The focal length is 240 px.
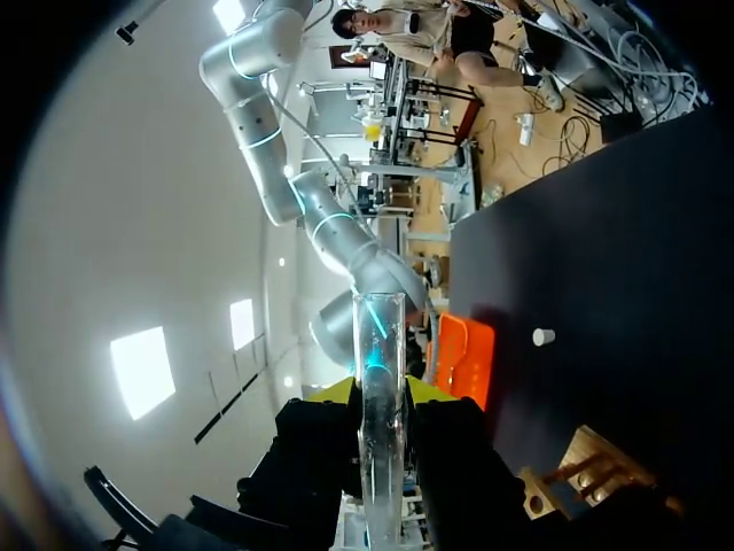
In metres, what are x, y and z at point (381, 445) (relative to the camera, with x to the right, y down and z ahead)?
(0.001, 0.084, 0.110)

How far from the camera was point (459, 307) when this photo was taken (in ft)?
1.939

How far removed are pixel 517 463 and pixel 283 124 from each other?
16.424ft

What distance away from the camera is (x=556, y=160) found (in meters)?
0.912

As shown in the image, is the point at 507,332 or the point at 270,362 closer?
the point at 507,332

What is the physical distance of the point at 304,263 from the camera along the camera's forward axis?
5.160 meters

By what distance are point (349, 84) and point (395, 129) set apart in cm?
299.0

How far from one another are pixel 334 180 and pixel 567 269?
2.285 metres

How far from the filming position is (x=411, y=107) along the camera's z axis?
3.156m

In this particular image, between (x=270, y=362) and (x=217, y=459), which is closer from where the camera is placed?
(x=217, y=459)

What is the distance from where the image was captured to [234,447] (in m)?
2.129

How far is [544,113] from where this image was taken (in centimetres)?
88.8

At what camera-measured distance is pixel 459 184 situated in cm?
209.4

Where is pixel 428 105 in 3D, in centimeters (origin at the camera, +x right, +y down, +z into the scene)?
(79.9, -298.3, 310.3)

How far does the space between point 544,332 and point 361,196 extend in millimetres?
5273

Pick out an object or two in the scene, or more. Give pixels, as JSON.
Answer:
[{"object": "clear test tube", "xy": [379, 346]}]

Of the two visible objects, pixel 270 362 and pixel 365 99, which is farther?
pixel 365 99

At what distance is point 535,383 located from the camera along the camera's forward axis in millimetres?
279
